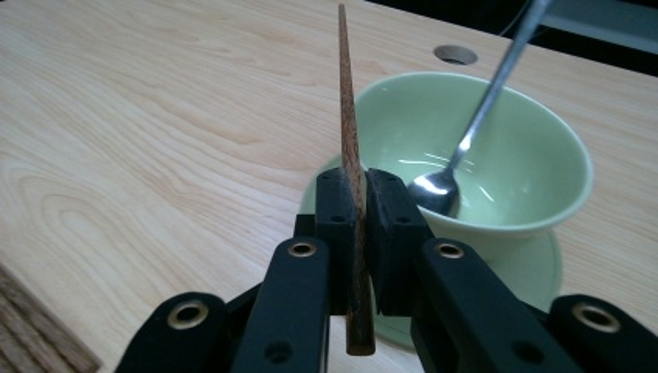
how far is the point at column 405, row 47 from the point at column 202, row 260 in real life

0.328 metres.

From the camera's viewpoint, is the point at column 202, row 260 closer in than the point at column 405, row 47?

Yep.

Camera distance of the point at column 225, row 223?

0.213 metres.

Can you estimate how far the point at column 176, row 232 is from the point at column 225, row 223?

0.030 metres.

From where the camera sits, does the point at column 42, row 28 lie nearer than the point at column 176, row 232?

Nope.

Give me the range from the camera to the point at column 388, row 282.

0.079 metres.

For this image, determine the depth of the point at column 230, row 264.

0.193 metres.

